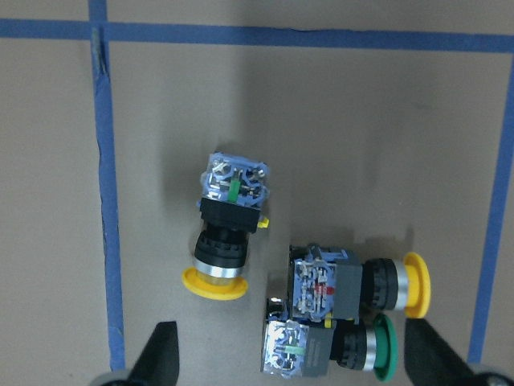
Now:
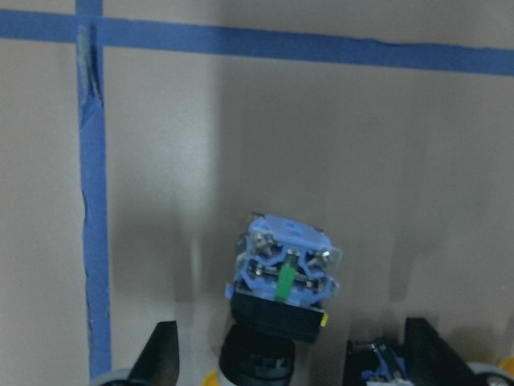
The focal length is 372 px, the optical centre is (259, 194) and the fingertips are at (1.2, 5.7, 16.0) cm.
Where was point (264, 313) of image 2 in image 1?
[221, 211]
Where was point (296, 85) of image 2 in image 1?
[240, 62]
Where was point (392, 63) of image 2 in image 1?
[303, 44]
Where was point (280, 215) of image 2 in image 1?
[235, 154]
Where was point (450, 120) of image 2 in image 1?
[348, 82]
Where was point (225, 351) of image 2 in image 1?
[198, 244]
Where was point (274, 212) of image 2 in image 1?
[230, 152]
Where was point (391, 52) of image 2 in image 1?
[303, 36]
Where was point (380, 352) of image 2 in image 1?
[310, 249]
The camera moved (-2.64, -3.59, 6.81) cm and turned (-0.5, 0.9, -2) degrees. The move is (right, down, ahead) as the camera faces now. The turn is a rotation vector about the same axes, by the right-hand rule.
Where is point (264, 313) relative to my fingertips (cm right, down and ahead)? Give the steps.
In image 1: (221, 211)
Lens distortion: small
Without the rotation = (221, 211) rotated by (0.5, -0.9, 2) degrees = (215, 206)
Parallax in y = 206 - 313 = -107 px
Pixels from centre = 206 - 194 = 12 px
Depth = (focal length * move down - pixels from centre * move ahead) / parallax = (372 * (-3.59) - 12 * 6.81) / (-107) = (-1335.48 - 81.72) / (-107) = -1417.2 / (-107) = 13.2 cm
Right of the camera = (x - centre x) * depth / focal length = (264 - 259) * 13.2 / 372 = 0.2 cm
Down from the camera = (y - centre y) * depth / focal length = (313 - 194) * 13.2 / 372 = 4.2 cm
From the fingertips = (right, down, depth) - fingertips = (0.2, 4.2, 13.2) - (1.2, 5.7, 16.0) = (-1.0, -1.5, -2.8) cm
If I closed now, would that point be between the fingertips? no
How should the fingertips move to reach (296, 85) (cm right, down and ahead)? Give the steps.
In image 1: (240, 62)
Lens distortion: small
Without the rotation = (240, 62) rotated by (0.5, -0.9, 2) degrees = (239, 58)
Parallax in x = 239 - 296 = -57 px
Pixels from centre = 239 - 259 = -20 px
Depth = (focal length * move right - pixels from centre * move ahead) / parallax = (372 * (-2.64) - (-20) * 6.81) / (-57) = (-982.08 - (-136.2)) / (-57) = -845.88 / (-57) = 14.8 cm
Right of the camera = (x - centre x) * depth / focal length = (296 - 259) * 14.8 / 372 = 1.5 cm
Down from the camera = (y - centre y) * depth / focal length = (85 - 194) * 14.8 / 372 = -4.3 cm
From the fingertips = (right, down, depth) - fingertips = (1.5, -4.3, 14.8) - (1.2, 5.7, 16.0) = (0.3, -10.0, -1.2) cm
If I closed now, would that point be between the fingertips? no
